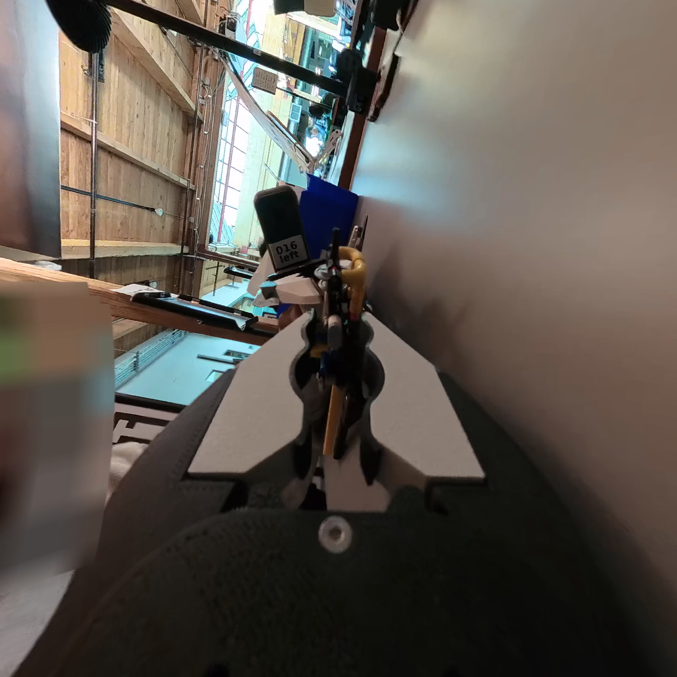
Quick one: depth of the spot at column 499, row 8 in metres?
0.16
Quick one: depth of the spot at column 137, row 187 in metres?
4.32
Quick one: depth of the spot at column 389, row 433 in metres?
0.07
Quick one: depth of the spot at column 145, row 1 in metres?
3.64
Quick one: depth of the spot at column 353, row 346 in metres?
0.19
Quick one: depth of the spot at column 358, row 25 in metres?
2.09
